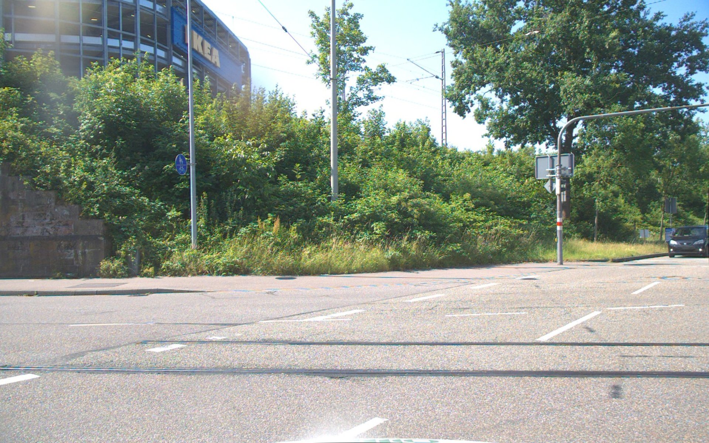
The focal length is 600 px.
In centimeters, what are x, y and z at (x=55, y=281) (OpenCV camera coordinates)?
(-883, 176, 1729)

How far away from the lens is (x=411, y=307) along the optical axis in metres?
11.2

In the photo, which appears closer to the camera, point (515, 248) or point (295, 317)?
point (295, 317)

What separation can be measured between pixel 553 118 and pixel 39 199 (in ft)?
105

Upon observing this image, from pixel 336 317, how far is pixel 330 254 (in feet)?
29.8

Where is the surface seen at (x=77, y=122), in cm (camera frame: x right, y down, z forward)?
(-1028, -330, 2170)

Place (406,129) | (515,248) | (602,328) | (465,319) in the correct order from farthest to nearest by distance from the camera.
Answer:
(406,129), (515,248), (465,319), (602,328)

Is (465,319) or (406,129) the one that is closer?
(465,319)

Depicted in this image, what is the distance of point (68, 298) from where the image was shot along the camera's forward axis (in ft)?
46.4

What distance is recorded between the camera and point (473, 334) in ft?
26.5

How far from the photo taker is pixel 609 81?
122ft

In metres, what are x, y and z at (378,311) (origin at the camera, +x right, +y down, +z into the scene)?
(0.33, 1.60, 10.70)

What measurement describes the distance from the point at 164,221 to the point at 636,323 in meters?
15.1

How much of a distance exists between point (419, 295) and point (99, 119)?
1374cm

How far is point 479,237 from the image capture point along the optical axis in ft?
82.3

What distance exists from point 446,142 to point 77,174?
32.2 meters

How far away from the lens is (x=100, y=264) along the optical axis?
17733mm

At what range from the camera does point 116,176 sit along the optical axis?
20.4m

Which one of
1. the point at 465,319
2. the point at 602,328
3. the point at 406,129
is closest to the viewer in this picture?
the point at 602,328

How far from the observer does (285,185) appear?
24737 millimetres

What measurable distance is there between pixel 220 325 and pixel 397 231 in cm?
1279

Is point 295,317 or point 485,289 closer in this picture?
point 295,317

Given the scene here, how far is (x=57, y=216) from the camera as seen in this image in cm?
1800
